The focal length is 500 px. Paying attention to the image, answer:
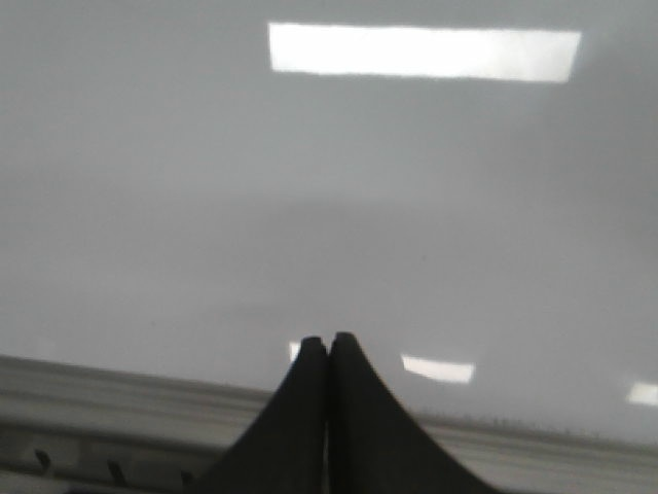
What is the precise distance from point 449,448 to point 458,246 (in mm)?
84

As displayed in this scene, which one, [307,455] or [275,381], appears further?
[275,381]

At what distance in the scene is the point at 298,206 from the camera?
0.216 metres

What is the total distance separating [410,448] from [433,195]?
150 millimetres

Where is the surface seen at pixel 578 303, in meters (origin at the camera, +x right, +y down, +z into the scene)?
(0.099, 0.027, 0.204)

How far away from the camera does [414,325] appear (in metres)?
0.213

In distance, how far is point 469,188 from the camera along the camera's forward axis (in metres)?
0.208

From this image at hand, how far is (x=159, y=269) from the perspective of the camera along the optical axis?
0.715 ft

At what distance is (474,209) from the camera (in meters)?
0.209

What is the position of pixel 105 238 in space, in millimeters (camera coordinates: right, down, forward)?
(-98, 1, 219)

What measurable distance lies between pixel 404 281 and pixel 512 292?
0.044 meters

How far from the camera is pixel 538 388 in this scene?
0.683 feet

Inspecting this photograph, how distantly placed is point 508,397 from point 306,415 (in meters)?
0.155

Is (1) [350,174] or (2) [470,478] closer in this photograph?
(2) [470,478]

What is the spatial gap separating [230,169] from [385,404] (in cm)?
15.2

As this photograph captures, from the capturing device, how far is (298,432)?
0.076 meters

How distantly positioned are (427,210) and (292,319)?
7.4 cm

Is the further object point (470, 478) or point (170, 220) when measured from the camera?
point (170, 220)

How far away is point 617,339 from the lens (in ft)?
0.669

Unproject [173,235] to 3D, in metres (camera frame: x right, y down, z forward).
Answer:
(-0.069, -0.001, 0.217)

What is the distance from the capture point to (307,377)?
0.306ft
